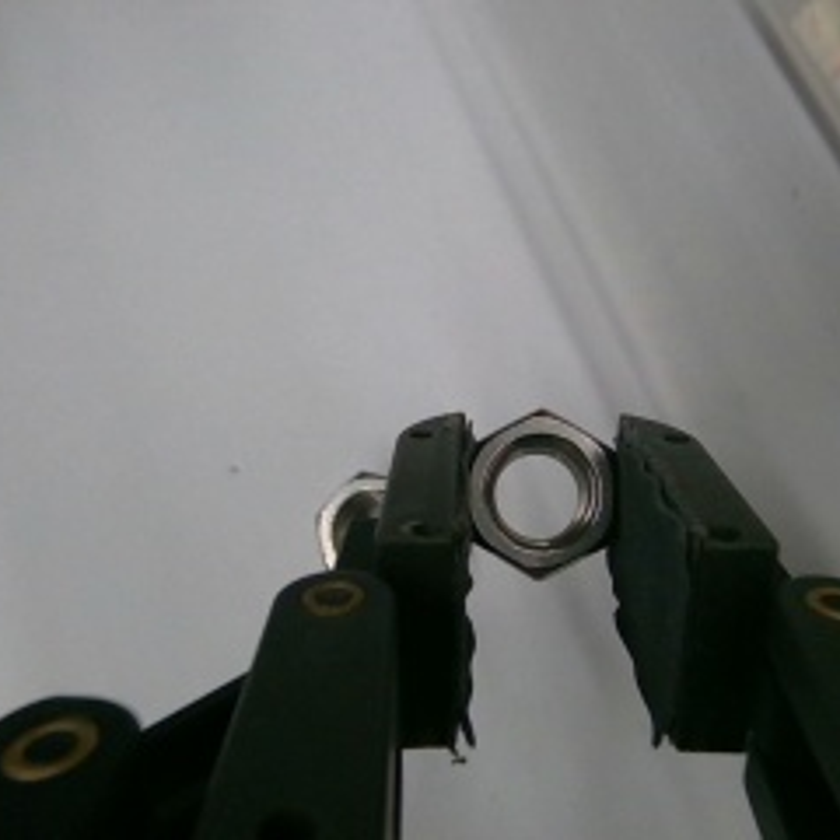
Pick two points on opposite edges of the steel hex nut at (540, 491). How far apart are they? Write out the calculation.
Real size ~ 2.4 cm
Opposite edges: (540, 411), (540, 575)
Apparent size = 575 - 411 = 164 px
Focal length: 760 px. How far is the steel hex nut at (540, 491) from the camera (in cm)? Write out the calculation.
Depth = focal length * real size / apparent size = 760 * 2.4 / 164 = 11.1 cm
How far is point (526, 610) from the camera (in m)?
0.143
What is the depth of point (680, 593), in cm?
7.7
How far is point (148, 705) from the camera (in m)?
0.150
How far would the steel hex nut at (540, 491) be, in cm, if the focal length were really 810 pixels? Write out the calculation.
Depth = focal length * real size / apparent size = 810 * 2.4 / 164 = 11.9 cm
